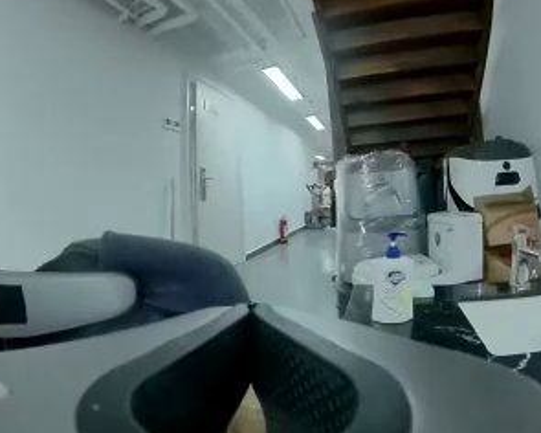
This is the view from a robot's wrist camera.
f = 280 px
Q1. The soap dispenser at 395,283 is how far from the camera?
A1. 1.9 ft

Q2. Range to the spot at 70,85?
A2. 4.4 ft

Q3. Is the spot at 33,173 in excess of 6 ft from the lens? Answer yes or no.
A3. no

